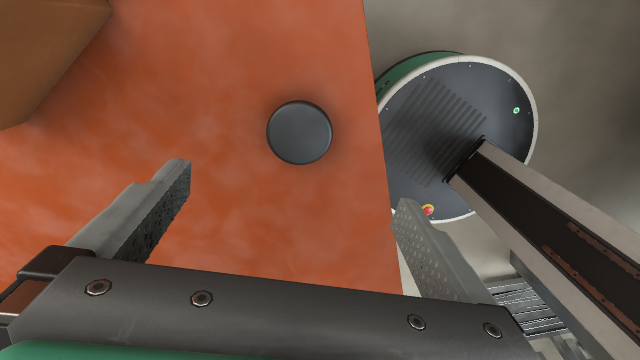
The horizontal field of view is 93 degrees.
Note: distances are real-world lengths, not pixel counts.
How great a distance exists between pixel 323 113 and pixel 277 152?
0.05m

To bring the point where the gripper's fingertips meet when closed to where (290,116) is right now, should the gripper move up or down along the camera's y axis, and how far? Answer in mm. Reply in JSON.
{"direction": "up", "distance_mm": 59}

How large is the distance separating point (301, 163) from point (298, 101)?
0.05 m

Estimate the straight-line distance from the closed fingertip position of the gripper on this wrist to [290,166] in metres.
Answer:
0.13

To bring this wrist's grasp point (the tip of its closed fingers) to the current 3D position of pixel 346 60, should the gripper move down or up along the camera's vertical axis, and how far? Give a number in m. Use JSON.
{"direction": "up", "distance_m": 0.106}

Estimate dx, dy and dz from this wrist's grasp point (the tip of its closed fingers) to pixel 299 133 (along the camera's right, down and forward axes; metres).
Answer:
(-0.005, -0.047, 0.086)

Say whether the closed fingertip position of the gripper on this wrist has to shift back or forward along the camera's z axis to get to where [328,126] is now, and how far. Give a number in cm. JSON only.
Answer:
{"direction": "forward", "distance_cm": 8.5}

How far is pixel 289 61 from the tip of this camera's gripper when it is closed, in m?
0.13

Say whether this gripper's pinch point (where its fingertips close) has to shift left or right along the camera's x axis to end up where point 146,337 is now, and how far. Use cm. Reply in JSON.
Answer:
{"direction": "left", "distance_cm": 2.0}

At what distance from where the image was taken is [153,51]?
23.8cm

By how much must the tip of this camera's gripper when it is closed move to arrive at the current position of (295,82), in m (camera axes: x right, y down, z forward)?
(-0.009, -0.090, 0.089)

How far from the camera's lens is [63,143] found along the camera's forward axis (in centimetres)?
26.6

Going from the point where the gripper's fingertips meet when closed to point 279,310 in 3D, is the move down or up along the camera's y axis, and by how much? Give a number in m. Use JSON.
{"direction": "down", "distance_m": 0.021}

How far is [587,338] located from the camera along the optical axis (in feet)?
3.72

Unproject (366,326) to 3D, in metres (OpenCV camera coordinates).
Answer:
(0.011, 0.033, 0.069)

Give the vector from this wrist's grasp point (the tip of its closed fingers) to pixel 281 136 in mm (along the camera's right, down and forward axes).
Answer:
(-20, -44, 87)

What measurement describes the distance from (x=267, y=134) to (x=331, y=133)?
53 millimetres

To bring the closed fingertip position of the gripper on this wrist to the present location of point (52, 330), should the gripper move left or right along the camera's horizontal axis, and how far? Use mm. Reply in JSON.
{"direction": "left", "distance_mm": 35}

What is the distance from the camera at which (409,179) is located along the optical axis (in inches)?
40.44

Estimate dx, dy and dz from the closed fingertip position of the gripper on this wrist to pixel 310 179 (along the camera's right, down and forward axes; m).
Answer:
(0.003, -0.009, 0.130)
